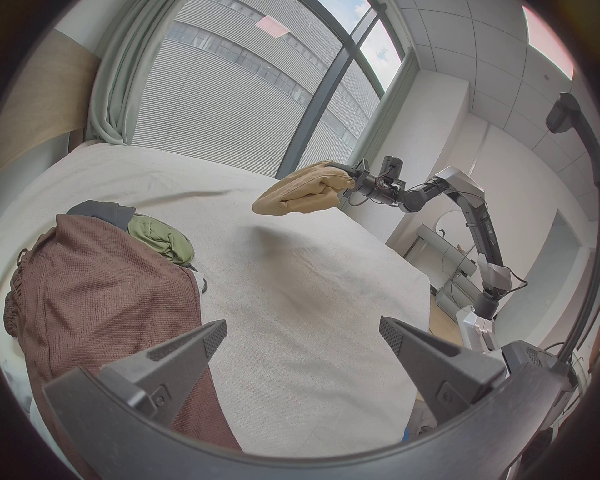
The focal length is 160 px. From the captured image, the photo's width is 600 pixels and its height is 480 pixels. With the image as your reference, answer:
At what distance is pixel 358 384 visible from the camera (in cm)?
20.0

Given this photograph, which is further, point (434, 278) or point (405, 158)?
point (434, 278)

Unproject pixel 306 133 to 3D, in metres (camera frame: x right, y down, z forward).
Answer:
(0.064, -0.976, 1.318)

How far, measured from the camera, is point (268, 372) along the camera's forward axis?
0.177 metres

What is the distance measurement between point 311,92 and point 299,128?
375 mm

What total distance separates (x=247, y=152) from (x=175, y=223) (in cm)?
114.6

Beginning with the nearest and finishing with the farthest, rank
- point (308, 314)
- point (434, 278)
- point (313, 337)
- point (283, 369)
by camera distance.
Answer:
point (283, 369)
point (313, 337)
point (308, 314)
point (434, 278)

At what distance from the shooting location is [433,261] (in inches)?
82.23

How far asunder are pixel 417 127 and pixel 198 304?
2721mm

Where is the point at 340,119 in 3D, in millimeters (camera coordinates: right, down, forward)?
(435, -1271, 1433)

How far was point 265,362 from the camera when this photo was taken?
0.188 m

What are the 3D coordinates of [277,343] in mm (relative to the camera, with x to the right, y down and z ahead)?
(-34, 158, 221)

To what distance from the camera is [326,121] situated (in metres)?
1.364

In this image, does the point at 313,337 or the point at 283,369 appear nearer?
the point at 283,369

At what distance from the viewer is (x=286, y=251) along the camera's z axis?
1.485ft

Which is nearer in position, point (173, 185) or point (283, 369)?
point (283, 369)

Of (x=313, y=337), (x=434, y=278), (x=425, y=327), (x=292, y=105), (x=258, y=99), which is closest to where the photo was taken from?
(x=313, y=337)

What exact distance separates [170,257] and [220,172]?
0.752 m

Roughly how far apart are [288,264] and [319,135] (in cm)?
152.6

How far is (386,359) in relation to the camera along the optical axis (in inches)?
10.39

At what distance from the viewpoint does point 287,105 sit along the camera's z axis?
114.8 centimetres

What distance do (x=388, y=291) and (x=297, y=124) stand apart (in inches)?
60.60

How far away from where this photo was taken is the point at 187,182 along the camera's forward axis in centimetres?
51.3
